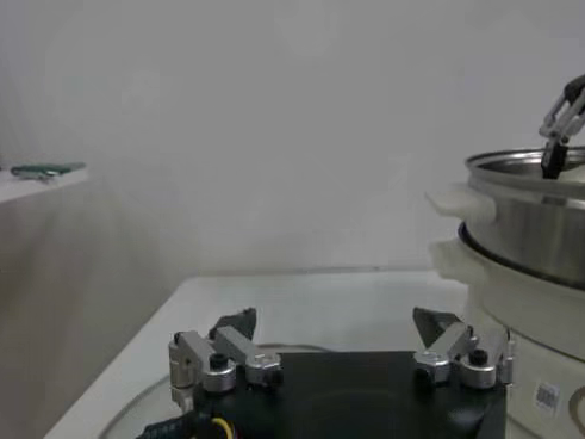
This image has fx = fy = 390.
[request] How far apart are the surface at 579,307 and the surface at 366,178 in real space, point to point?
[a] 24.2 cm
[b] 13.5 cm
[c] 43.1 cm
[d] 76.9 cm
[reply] [c] 43.1 cm
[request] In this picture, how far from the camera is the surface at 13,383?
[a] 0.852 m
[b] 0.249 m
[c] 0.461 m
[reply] [a] 0.852 m
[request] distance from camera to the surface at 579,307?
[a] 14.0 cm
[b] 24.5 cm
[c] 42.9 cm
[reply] [b] 24.5 cm
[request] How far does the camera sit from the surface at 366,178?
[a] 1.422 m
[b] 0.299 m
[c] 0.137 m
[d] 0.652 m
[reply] [d] 0.652 m
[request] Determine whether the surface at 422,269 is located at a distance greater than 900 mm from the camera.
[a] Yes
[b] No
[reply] [b] No
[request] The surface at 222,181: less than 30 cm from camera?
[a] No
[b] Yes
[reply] [a] No
